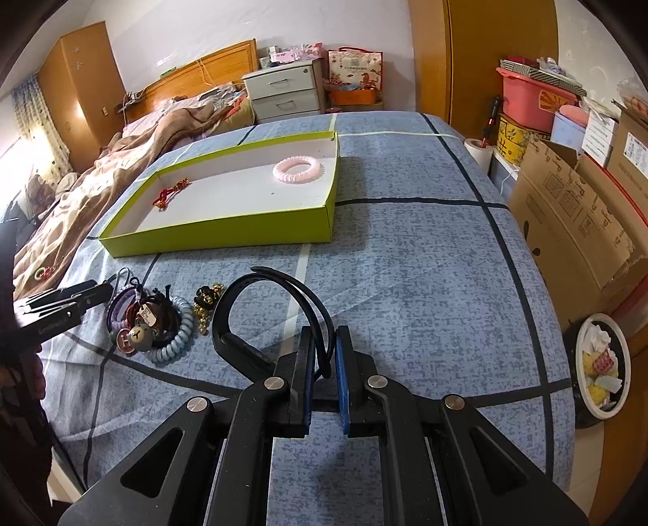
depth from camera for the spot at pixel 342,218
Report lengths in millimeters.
Looks like 197 millimeters.
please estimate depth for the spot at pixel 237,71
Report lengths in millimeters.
1233 millimeters.
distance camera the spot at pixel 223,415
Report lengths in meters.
I'd estimate 0.060 meters.
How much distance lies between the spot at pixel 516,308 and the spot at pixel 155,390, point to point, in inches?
roughly 9.5 inches
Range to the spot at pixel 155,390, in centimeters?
The camera is 12.3 centimeters from the spot at pixel 155,390.
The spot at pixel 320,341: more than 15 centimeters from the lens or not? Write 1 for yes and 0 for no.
0
